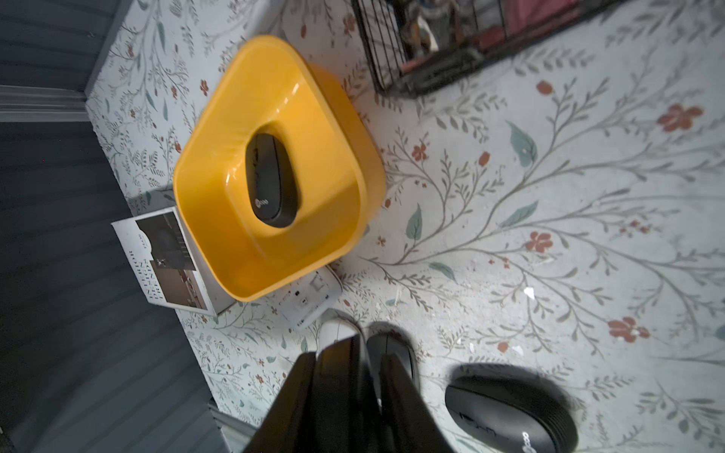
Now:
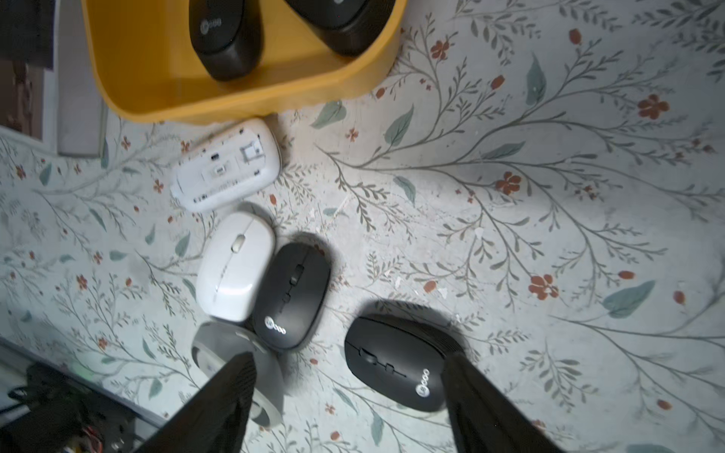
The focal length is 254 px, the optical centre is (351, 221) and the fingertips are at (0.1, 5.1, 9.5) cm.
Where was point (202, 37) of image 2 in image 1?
[259, 209]
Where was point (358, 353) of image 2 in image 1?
[460, 417]
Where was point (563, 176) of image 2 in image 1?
[597, 219]
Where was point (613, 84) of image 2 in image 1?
[614, 113]
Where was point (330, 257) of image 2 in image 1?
[406, 337]
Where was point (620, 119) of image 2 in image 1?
[640, 144]
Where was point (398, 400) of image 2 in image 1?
out of view
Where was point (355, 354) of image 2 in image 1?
[457, 416]
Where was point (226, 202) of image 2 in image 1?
[317, 317]
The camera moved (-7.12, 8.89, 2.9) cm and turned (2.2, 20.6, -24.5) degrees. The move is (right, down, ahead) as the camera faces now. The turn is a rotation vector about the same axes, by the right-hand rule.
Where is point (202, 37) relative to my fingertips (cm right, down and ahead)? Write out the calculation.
Same point in image 1: (259, 209)
Lens distortion: small, but non-square pixels can throw off triangulation
Estimated depth ≈ 20.9 cm
Right of the camera ≈ -12.2 cm
Down from the camera ≈ -14.1 cm
From the fingertips = (right, down, depth) - fingertips = (-12.2, -14.1, 20.9) - (0.1, 5.1, 9.5) = (-12.3, -19.2, 11.4) cm
Is that point where the fingertips would close? no
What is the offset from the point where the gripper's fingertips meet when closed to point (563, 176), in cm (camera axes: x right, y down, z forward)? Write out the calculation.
Same point in image 1: (597, 219)
Lens distortion: small
Without the rotation = (597, 219) rotated by (-2.2, -20.6, 24.5) degrees = (447, 292)
Shift in x = 447 - 563 = -116 px
Pixels from centre = 447 - 351 = 96 px
Depth = (focal length · move right - pixels from centre · move ahead) / shift = (254 · (-7.12) - 96 · 2.9) / (-116) = (-1808.48 - 278.4) / (-116) = -2086.88 / (-116) = 18.0 cm
Right of the camera ≈ 15.1 cm
Down from the camera ≈ -3.0 cm
From the fingertips = (right, down, depth) - fingertips = (15.1, -3.0, 18.0) - (0.1, 5.1, 9.5) = (15.0, -8.1, 8.5) cm
Is that point where the fingertips would close? no
